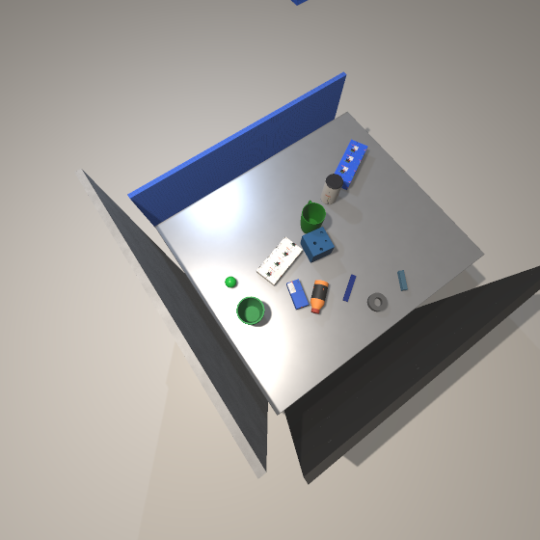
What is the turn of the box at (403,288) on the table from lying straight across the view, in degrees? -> 86
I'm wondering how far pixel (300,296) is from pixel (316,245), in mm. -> 194
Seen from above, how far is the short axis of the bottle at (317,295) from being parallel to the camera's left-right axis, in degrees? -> 14
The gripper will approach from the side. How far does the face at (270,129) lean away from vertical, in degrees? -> 0
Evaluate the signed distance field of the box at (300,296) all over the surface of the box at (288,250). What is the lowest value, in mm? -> 32
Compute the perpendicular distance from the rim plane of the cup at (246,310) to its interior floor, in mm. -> 87
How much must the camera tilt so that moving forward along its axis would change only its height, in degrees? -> 17
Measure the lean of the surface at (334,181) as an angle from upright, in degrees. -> 89
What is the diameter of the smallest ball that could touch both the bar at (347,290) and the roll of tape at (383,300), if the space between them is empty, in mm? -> 65
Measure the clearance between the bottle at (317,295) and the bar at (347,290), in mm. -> 67
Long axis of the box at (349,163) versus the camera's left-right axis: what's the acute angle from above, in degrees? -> 63
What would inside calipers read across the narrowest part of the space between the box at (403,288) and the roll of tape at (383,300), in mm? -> 72
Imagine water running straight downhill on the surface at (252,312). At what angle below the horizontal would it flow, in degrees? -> 1
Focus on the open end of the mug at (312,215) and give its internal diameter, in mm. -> 82
